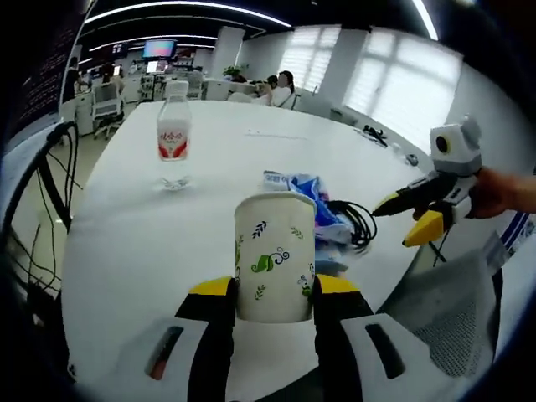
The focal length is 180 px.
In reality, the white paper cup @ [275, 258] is 5 centimetres wide.
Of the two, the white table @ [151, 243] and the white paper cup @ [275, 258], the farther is the white table.
